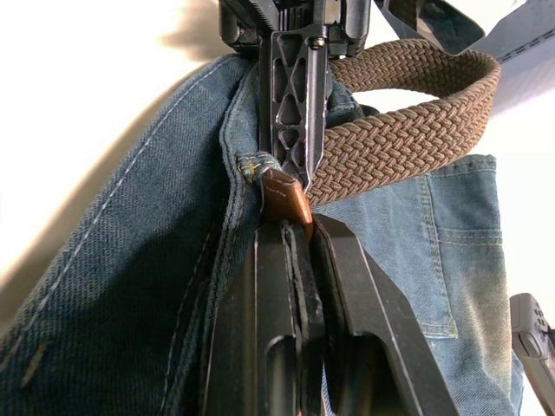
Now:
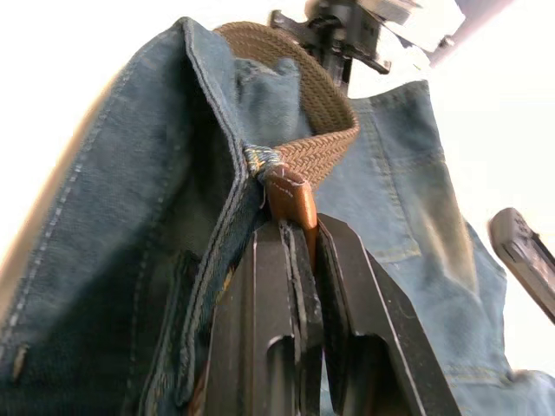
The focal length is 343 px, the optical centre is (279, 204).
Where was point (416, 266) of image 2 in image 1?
[452, 350]
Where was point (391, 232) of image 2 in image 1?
[434, 308]
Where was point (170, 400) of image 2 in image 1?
on the gripper
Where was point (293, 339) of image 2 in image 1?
on the gripper
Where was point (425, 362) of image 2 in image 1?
on the gripper
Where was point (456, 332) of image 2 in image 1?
out of view
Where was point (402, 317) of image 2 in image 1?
on the gripper
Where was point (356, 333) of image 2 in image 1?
on the gripper
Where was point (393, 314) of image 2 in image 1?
on the gripper
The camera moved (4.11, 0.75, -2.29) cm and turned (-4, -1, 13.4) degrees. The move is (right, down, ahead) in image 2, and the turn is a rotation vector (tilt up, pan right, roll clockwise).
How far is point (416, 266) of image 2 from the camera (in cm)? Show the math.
In image 1: (452, 350)
Lens distortion: small
Without the rotation = (452, 350) rotated by (4, 1, -13.4) degrees = (482, 280)
Shift in x = 482 - 416 = 66 px
Pixels from centre = 482 - 279 = 203 px
Depth = (focal length * move right - pixels from centre * move ahead) / shift = (343 * 4.11 - 203 * (-2.29)) / 66 = (1409.73 - (-464.87)) / 66 = 1874.6 / 66 = 28.4 cm
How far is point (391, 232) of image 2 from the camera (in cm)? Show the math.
In image 1: (434, 308)
Lens distortion: small
Without the rotation = (434, 308) rotated by (4, 1, -13.4) degrees = (456, 244)
Shift in x = 456 - 391 = 65 px
Pixels from centre = 456 - 279 = 177 px
Depth = (focal length * move right - pixels from centre * move ahead) / shift = (343 * 4.11 - 177 * (-2.29)) / 65 = (1409.73 - (-405.33)) / 65 = 1815.06 / 65 = 27.9 cm
